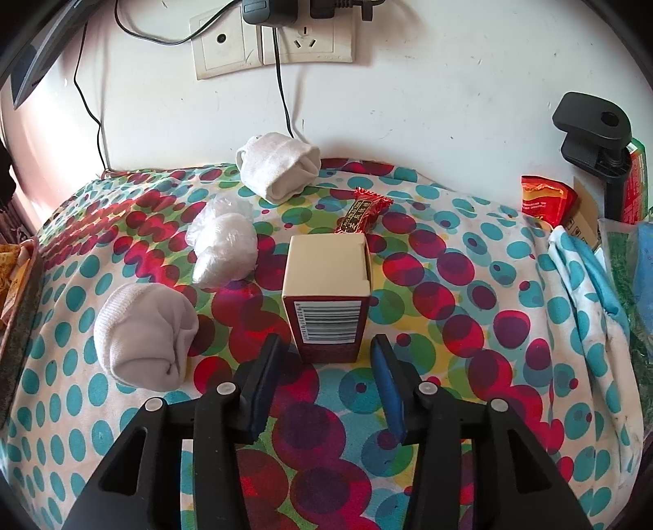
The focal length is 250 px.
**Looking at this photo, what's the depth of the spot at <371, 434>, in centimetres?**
9.9 cm

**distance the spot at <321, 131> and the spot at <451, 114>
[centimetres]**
12.9 cm

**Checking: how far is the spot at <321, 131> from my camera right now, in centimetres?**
22.3 cm

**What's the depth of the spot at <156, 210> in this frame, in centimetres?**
22.0 cm

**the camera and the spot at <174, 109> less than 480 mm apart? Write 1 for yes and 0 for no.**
1

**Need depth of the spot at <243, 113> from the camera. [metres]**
0.220 m

